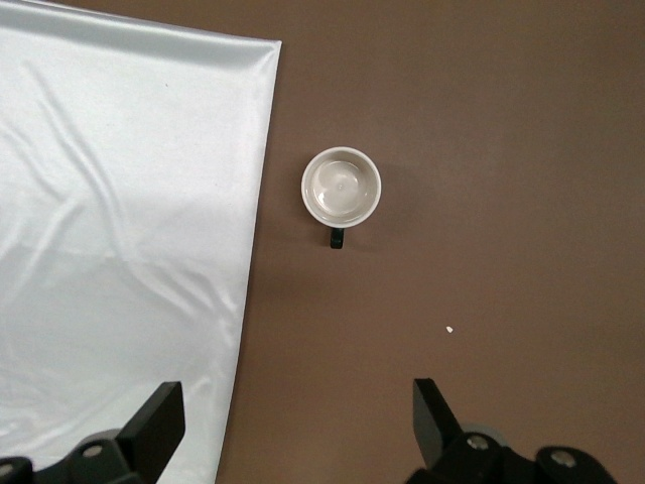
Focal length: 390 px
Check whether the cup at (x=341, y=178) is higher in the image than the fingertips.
yes
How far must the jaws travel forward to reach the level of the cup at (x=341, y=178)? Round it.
40 centimeters
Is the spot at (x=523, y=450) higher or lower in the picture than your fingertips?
lower
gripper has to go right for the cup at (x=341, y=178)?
yes
